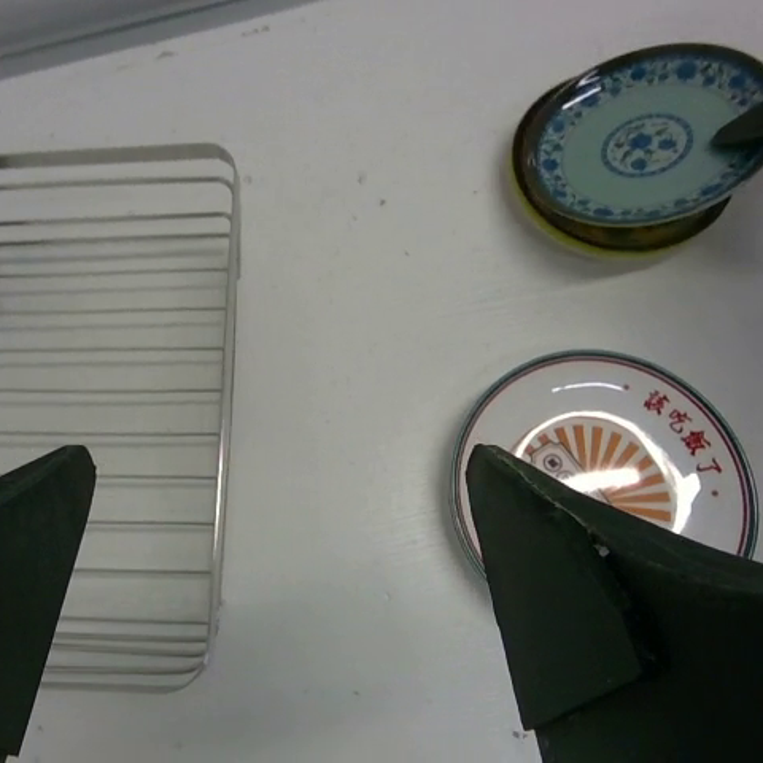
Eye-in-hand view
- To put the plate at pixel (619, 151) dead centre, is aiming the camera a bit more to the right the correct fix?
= yes
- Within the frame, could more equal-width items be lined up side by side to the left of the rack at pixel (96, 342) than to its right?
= no
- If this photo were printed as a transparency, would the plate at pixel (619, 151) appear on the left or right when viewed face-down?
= left
